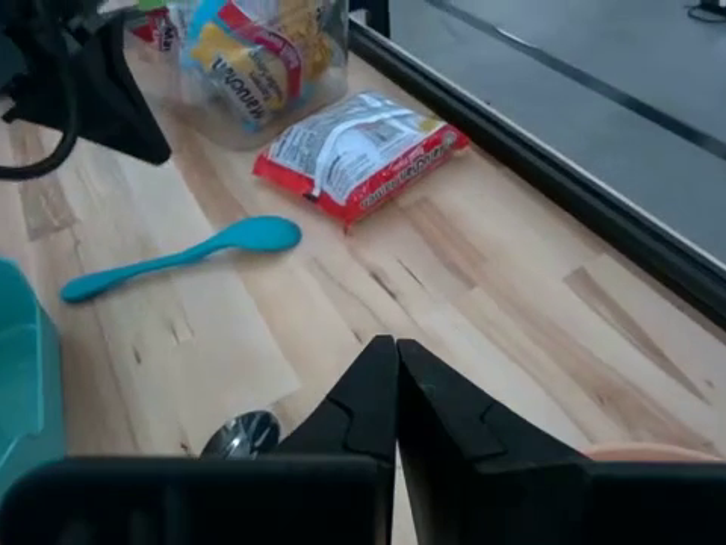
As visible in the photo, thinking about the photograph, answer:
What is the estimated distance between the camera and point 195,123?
0.458m

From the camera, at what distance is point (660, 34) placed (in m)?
2.263

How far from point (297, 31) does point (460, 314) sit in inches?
10.45

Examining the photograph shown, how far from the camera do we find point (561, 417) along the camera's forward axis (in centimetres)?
26.7

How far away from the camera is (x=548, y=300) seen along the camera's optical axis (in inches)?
12.41

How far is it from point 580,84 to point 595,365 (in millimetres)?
2086

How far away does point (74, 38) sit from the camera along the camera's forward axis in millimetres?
244

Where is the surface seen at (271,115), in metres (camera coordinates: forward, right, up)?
(0.441, -0.083, 0.141)

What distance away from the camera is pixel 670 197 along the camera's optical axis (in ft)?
5.200

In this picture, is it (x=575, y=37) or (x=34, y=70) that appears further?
(x=575, y=37)

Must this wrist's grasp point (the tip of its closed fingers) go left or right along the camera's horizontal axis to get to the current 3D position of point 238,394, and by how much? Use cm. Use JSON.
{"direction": "left", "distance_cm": 8.2}

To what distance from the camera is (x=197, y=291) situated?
1.120 feet

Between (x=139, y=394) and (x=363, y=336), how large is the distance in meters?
0.141

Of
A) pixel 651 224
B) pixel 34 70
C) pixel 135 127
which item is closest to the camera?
pixel 34 70

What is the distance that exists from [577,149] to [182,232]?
171.2cm

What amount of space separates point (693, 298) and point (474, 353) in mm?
140

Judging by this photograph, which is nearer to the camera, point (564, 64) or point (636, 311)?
point (636, 311)

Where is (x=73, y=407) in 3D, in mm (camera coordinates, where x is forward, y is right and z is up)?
(290, -175, -82)

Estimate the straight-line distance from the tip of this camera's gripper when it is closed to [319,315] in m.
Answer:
0.214

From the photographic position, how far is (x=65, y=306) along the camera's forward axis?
34.1 cm

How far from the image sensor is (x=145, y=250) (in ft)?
1.219

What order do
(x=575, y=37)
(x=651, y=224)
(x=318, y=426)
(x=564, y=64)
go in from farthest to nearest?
(x=575, y=37)
(x=564, y=64)
(x=651, y=224)
(x=318, y=426)

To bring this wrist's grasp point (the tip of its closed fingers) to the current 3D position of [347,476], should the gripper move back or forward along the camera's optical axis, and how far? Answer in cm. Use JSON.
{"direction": "back", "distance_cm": 7.5}

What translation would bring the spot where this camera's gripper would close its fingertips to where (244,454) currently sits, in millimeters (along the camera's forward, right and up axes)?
(136, -68, -73)

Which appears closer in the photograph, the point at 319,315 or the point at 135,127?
the point at 135,127

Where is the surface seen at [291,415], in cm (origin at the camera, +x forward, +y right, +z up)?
(27.8, -4.1, -8.1)

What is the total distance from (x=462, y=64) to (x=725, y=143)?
106.5 cm
